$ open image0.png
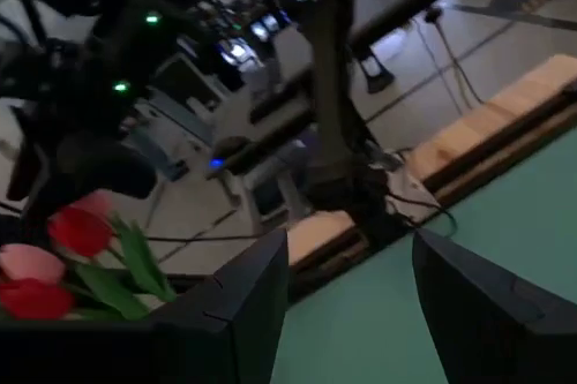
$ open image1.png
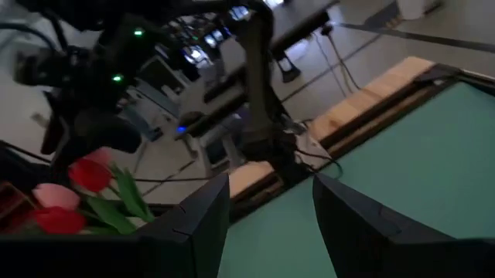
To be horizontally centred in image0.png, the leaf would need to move right.
